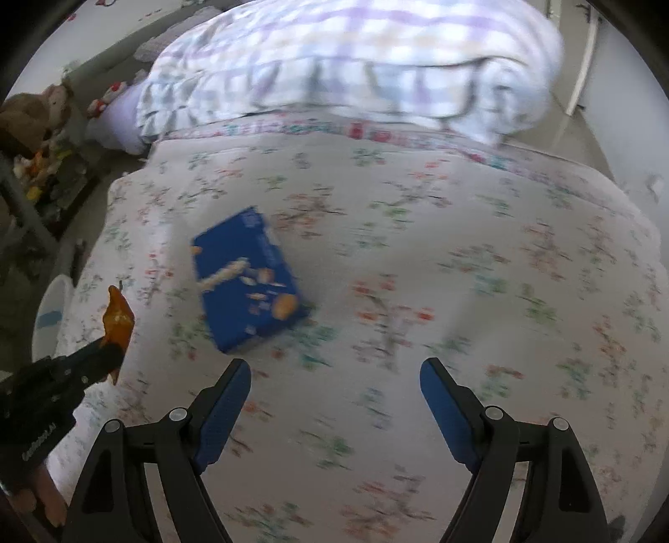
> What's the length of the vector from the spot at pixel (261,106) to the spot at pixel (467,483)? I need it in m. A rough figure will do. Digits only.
0.36
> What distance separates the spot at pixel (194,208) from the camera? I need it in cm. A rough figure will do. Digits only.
22
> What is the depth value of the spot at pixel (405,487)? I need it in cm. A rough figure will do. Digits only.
11
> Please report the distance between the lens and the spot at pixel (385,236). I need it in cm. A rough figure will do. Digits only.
18
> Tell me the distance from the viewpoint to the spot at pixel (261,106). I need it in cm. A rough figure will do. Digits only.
21
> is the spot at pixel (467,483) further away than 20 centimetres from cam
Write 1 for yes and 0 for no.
0
